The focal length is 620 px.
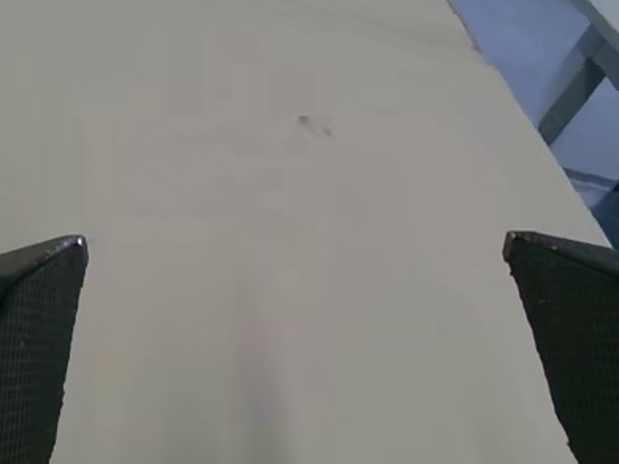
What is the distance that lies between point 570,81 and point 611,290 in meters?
0.844

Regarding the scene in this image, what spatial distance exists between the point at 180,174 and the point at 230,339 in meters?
0.067

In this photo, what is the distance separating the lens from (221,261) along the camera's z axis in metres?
0.199

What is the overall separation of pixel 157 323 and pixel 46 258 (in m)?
0.096

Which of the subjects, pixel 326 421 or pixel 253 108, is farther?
pixel 253 108

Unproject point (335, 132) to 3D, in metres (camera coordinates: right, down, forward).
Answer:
(0.011, -0.044, 0.276)

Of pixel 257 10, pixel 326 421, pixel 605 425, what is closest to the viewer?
pixel 605 425

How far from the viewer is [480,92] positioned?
14.42 inches

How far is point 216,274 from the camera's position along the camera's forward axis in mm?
196

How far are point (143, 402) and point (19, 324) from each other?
0.093 m

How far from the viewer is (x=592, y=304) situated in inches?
3.36

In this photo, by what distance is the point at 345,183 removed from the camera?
25.3cm

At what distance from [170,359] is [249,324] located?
0.093 feet

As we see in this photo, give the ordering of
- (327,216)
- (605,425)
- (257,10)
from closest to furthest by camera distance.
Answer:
(605,425) < (327,216) < (257,10)

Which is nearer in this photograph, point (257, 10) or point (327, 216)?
point (327, 216)

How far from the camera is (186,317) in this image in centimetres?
18.0

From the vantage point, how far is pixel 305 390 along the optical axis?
0.595ft

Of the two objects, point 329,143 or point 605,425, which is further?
point 329,143

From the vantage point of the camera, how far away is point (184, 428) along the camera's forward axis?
15.9 cm

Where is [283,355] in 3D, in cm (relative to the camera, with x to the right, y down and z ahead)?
(-0.8, 3.6, 18.6)

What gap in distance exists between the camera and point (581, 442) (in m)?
0.089

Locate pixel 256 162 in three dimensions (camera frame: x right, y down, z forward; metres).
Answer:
(-0.021, -0.027, 0.240)
